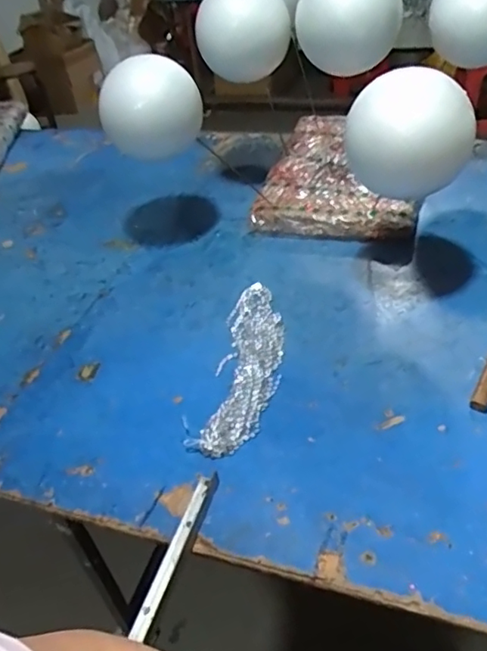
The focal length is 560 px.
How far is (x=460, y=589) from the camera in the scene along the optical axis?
2.047ft

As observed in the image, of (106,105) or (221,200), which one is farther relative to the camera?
(221,200)

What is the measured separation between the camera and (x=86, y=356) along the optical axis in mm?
1024

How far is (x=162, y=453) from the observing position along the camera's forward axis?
2.713 feet

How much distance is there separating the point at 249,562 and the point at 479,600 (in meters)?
0.259

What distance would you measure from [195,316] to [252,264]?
0.621 feet

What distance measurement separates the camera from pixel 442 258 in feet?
3.680

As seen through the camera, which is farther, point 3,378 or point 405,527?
point 3,378

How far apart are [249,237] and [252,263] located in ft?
0.419

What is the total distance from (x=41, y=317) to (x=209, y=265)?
14.04 inches

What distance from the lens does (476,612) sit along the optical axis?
60.4 centimetres

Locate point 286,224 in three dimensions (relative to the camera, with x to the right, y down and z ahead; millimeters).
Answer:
(97, -225, 1237)

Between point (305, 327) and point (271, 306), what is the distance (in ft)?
0.289

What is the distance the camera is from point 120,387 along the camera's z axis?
3.142 feet

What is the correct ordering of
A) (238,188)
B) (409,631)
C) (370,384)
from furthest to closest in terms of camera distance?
(238,188)
(409,631)
(370,384)

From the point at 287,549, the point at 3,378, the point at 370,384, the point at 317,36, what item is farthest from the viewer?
the point at 317,36

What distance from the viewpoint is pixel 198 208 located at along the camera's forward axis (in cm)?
139.4

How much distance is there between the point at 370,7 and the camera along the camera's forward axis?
1.094m

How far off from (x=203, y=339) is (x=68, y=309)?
0.312m

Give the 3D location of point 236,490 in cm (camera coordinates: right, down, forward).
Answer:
(-1.0, 22.3, 75.9)

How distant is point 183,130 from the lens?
1.240 m

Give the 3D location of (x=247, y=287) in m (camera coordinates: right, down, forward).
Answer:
(0.008, -0.077, 1.112)

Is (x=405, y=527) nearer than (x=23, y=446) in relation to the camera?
Yes
